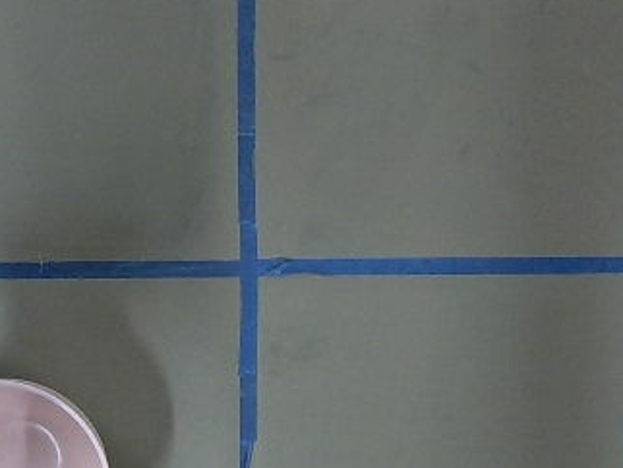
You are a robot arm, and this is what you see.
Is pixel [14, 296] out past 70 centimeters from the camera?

no

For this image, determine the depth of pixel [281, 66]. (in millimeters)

511 millimeters

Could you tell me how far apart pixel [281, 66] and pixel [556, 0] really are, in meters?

0.161 meters

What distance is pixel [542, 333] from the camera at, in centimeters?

53.3 centimeters

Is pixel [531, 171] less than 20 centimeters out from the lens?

no

